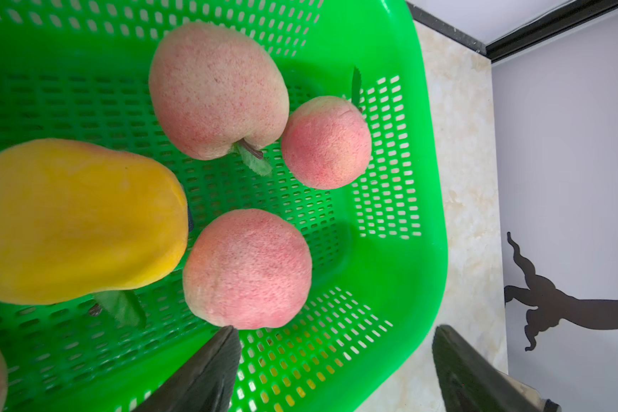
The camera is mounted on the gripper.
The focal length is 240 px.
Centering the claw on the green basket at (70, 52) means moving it 15.2 centimetres left and 10.0 centimetres up.
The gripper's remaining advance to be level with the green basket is 9.8 centimetres.
